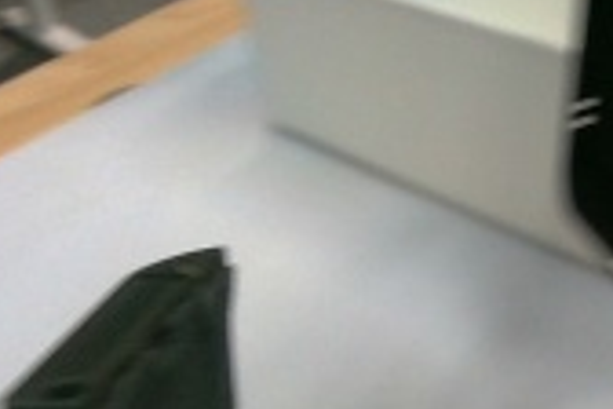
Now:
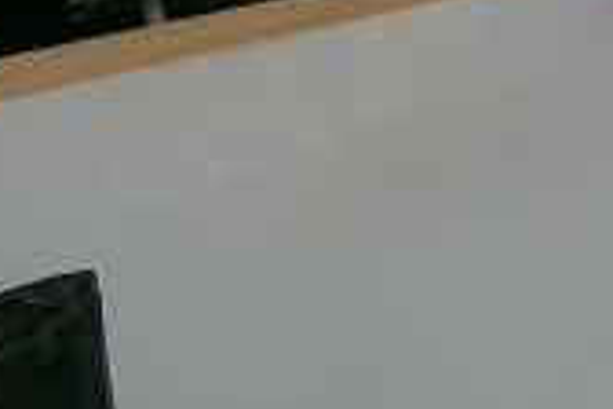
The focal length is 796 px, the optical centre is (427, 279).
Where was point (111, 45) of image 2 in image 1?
out of view
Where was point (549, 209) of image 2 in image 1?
out of view
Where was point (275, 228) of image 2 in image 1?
out of view
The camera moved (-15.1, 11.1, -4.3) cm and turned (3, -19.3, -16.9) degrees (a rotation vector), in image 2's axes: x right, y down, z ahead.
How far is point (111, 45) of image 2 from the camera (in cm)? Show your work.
In image 1: out of view, so can't triangulate
Estimated depth ≈ 44.5 cm
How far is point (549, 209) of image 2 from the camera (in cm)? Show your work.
In image 1: out of view, so can't triangulate
Estimated depth ≈ 29.4 cm
